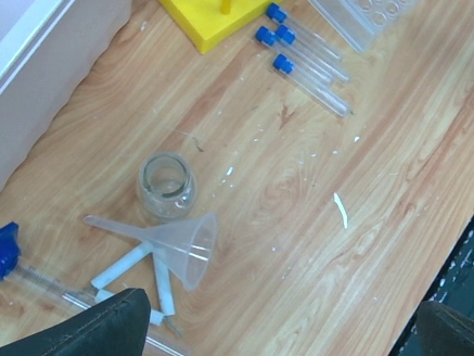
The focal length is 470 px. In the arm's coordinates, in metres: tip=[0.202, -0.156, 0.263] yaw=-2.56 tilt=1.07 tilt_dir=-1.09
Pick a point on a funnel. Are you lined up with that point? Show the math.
Funnel: at (184, 246)
Where the gripper would land if lowered straight down: (226, 322)
Gap right in the picture ≈ -0.038 m
Gap up in the picture ≈ 0.059 m
Picture right, in the arm's axes = (cos(yaw), sin(yaw)) = (cos(-2.56), sin(-2.56)) = (-0.836, -0.549)
Picture up, in the arm's axes = (-sin(yaw), cos(yaw)) = (0.549, -0.836)
Move = gap right × picture right + gap up × picture up = -0.038 × (-0.836, -0.549) + 0.059 × (0.549, -0.836) = (0.064, -0.028) m
Goal = tip + move = (0.202, -0.156) + (0.064, -0.028) = (0.266, -0.184) m
Distance to move = √(0.064² + (-0.028)²) = 0.070 m
Lined up (within 0.02 m)? 0.070 ≥ 0.02, so no
